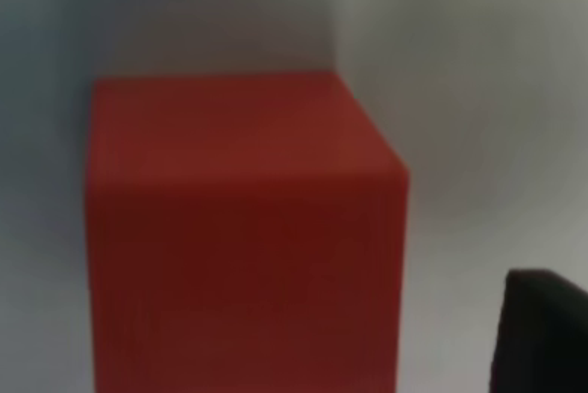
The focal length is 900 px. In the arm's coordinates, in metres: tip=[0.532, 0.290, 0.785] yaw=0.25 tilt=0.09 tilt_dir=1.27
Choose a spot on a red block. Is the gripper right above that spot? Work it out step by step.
Red block: pixel (246, 241)
Spot straight below the gripper: (195, 301)
Offset right in the image ≈ 0.007 m
Offset up in the image ≈ 0.011 m
Image right, in the arm's axes = (cos(yaw), sin(yaw)) = (cos(0.25), sin(0.25)) = (0.969, 0.247)
Image up, in the arm's axes = (-sin(yaw), cos(yaw)) = (-0.247, 0.969)
Move = offset right × image right + offset up × image up = 0.007 × (0.969, 0.247) + 0.011 × (-0.247, 0.969) = (0.004, 0.012) m
New position = tip + move = (0.532, 0.290) + (0.004, 0.012) = (0.536, 0.302) m
Distance to move = √(0.004² + 0.012²) = 0.013 m
Lined up (within 0.02 m)? 0.013 < 0.02, so yes
